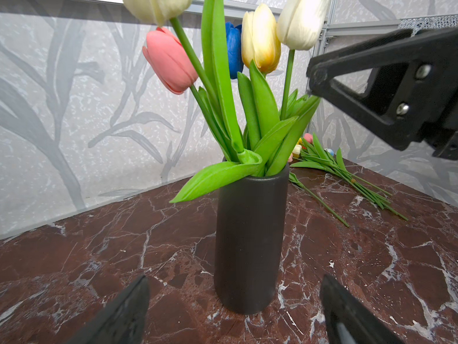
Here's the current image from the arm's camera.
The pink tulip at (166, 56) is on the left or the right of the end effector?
left
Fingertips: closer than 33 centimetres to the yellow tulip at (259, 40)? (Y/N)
Y
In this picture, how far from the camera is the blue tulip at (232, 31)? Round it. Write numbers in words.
seventeen centimetres
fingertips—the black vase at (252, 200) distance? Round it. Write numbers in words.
ten centimetres
